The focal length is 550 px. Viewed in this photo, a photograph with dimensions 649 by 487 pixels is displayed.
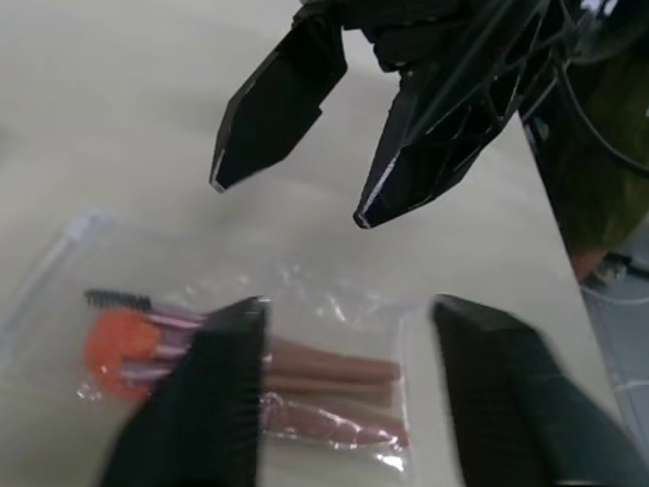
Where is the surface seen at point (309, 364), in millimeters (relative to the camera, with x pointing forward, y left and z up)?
(206, 6, -46)

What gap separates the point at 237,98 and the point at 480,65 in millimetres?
89

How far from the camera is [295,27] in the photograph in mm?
201

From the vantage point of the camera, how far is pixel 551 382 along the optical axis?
2.65 inches

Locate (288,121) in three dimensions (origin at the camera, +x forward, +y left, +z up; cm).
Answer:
(20.4, 1.3, 4.5)

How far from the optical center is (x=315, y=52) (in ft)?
0.678

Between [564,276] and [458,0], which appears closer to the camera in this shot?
[458,0]

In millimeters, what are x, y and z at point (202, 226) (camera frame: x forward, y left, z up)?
(266, 60, 8)

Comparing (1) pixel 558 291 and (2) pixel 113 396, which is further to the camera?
(1) pixel 558 291

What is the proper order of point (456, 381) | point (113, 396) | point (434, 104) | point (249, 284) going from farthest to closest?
point (249, 284) → point (113, 396) → point (434, 104) → point (456, 381)

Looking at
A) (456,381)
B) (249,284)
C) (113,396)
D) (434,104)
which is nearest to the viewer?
(456,381)

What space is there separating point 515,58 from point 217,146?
99mm

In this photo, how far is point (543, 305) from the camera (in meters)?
0.282

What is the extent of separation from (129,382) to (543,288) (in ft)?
0.706

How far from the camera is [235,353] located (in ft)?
0.237

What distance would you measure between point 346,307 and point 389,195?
0.115 meters

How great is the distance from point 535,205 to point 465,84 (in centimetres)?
24.7

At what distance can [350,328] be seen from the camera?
0.234m

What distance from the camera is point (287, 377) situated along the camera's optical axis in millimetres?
200

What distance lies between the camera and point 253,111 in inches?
7.65

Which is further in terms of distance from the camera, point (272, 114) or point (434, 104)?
point (272, 114)

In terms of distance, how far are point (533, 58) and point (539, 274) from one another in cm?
17.9

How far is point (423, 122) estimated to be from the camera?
135 millimetres
